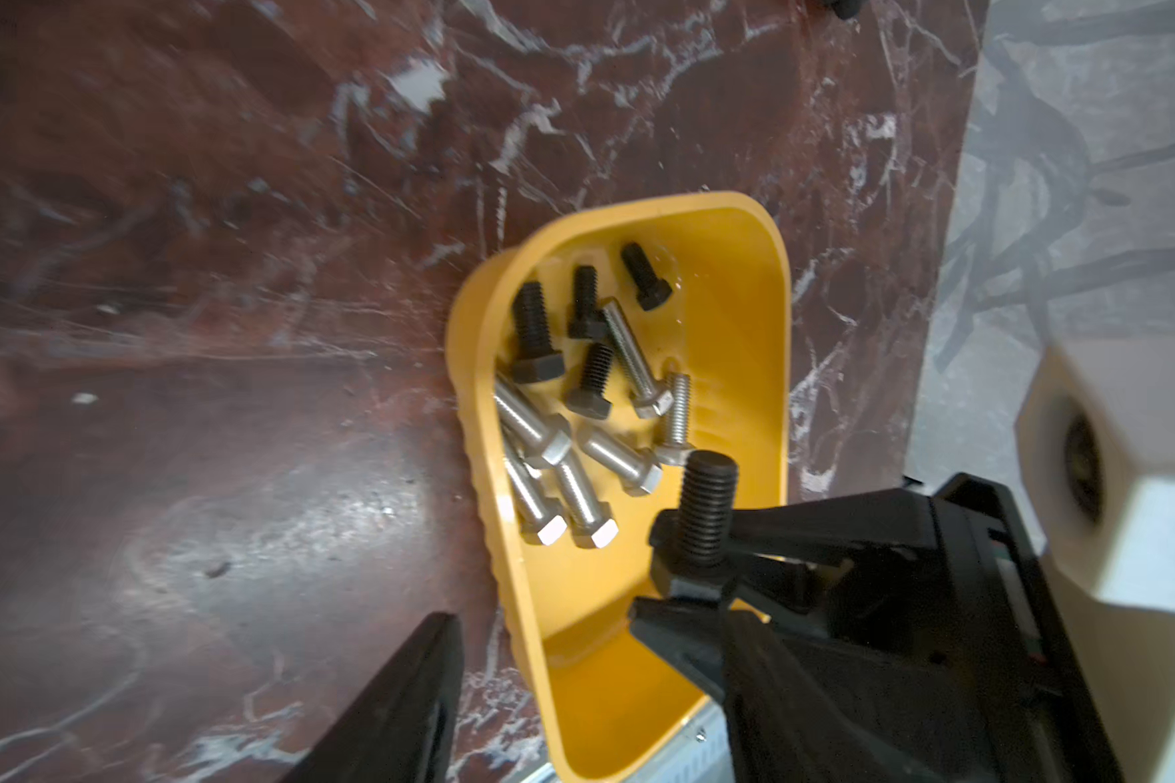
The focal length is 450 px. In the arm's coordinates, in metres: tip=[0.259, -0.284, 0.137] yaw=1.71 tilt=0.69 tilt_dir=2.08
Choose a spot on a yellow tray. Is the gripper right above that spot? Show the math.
Yellow tray: pixel (613, 698)
Where the gripper would land: (411, 452)
Error right in the picture ≈ 0.082 m
Error up in the picture ≈ -0.143 m
Picture right, in the arm's axes = (cos(yaw), sin(yaw)) = (cos(1.71), sin(1.71)) = (-0.139, 0.990)
Picture up, in the arm's axes = (-sin(yaw), cos(yaw)) = (-0.990, -0.139)
Move = error right * picture right + error up * picture up = 0.082 * (-0.139, 0.990) + (-0.143) * (-0.990, -0.139) = (0.130, 0.101) m
Goal = tip + move = (0.259, -0.284) + (0.130, 0.101) = (0.389, -0.183) m
Length of the move = sqrt(0.130^2 + 0.101^2) = 0.165 m
Lined up (within 0.02 m)? 0.165 >= 0.02, so no
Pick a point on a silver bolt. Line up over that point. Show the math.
Silver bolt: pixel (653, 398)
Where the gripper would land: (411, 452)
Error right in the picture ≈ 0.122 m
Error up in the picture ≈ 0.005 m
Picture right, in the arm's axes = (cos(yaw), sin(yaw)) = (cos(1.71), sin(1.71)) = (-0.139, 0.990)
Picture up, in the arm's axes = (-sin(yaw), cos(yaw)) = (-0.990, -0.139)
Move = error right * picture right + error up * picture up = 0.122 * (-0.139, 0.990) + 0.005 * (-0.990, -0.139) = (-0.022, 0.120) m
Goal = tip + move = (0.259, -0.284) + (-0.022, 0.120) = (0.237, -0.164) m
Length of the move = sqrt((-0.022)^2 + 0.120^2) = 0.122 m
Lined up before moving (within 0.02 m)? 0.122 >= 0.02, so no
